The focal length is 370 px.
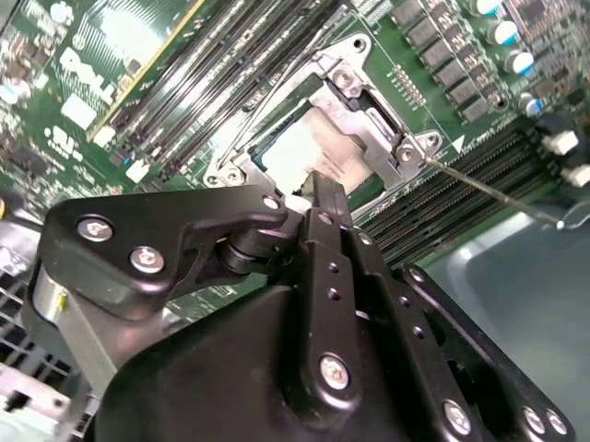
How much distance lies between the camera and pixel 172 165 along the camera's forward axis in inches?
7.15

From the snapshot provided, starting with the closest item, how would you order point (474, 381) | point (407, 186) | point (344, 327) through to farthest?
point (344, 327) < point (474, 381) < point (407, 186)

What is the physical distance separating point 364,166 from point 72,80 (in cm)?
14.1

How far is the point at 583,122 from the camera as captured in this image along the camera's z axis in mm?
165

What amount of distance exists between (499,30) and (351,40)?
0.186 feet

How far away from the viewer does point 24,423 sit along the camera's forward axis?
17.1 cm

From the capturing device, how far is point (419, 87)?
161 millimetres

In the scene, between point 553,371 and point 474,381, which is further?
point 553,371

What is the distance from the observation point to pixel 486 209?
18.8 cm

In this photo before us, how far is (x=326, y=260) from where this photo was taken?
97 millimetres

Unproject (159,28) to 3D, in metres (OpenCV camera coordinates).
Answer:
(-0.057, -0.080, 0.153)

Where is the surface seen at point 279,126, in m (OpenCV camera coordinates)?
(-0.007, -0.042, 0.170)

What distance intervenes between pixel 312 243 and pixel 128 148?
4.37 inches

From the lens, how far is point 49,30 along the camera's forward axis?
15.5cm

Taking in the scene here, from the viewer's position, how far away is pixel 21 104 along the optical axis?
173 mm

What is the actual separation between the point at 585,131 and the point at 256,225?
0.533 feet

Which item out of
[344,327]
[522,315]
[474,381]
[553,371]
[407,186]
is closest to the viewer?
[344,327]

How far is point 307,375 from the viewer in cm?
6.2

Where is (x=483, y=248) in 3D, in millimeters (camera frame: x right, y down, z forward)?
(103, 16, 197)

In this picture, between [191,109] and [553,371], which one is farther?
[191,109]

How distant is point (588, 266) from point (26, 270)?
0.315m

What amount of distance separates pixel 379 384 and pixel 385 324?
17mm

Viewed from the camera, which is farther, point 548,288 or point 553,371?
point 548,288
